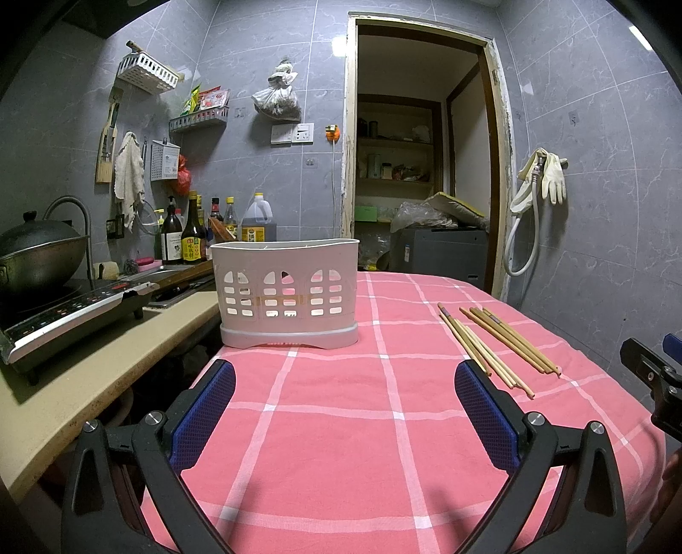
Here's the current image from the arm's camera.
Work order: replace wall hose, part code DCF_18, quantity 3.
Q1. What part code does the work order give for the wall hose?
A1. The part code is DCF_18.

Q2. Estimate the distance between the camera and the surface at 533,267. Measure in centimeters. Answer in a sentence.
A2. The camera is separated from the surface at 533,267 by 93.5 cm.

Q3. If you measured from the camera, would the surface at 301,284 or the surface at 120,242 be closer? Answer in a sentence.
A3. Between the surface at 301,284 and the surface at 120,242, the lens is nearest to the surface at 301,284.

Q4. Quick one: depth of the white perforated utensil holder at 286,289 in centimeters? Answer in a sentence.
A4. Seen from the camera, the white perforated utensil holder at 286,289 lies at a depth of 30.0 cm.

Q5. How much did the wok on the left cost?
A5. Can't tell from a photo.

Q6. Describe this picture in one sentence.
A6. A small grey-tiled kitchen has a table with a pink checked cloth, a pale perforated basket and some sticks on it, with a wok and bottles on the left, an open doorway behind, and black gripper jaws in front.

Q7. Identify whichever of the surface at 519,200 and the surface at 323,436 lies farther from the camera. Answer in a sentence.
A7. When the surface at 519,200 and the surface at 323,436 are compared by camera distance, the farther is the surface at 519,200.

